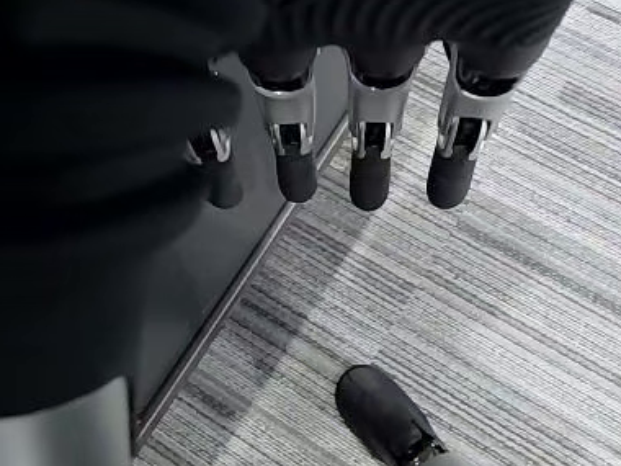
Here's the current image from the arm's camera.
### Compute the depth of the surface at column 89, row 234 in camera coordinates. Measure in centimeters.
About 6.3 centimeters

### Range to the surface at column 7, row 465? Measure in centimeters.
About 6.9 centimeters

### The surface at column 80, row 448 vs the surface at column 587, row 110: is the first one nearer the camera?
Yes

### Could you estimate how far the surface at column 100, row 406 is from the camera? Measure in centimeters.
About 7.6 centimeters

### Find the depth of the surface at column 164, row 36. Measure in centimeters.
About 5.9 centimeters

